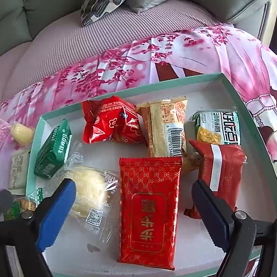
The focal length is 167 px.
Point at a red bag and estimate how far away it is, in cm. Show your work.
Position in the image: (112, 122)
Opposite edges: (85, 119), (138, 119)
Apparent span = 138 - 85 = 53 px
Real span ≈ 6.3 cm
Depth = focal length × real span / apparent span = 167 × 6.3 / 53 = 19.9 cm
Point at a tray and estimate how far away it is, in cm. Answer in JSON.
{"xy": [210, 94], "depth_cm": 22.0}
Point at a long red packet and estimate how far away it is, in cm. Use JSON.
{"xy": [148, 209], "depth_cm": 14.2}
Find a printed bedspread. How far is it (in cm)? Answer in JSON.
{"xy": [251, 71], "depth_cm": 22.8}
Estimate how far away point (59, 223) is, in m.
0.077
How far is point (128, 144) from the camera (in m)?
0.211
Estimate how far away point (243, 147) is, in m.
0.170
